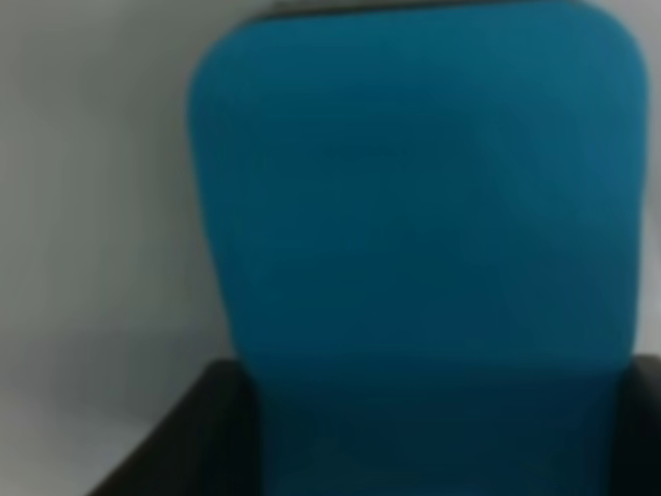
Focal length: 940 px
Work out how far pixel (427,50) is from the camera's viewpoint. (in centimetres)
10.7 cm
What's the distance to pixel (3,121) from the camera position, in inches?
5.4 in
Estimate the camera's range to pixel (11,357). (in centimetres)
14.8 cm
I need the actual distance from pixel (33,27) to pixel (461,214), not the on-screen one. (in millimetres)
65 mm
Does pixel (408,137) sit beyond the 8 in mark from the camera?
no
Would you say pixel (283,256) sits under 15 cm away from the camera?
yes
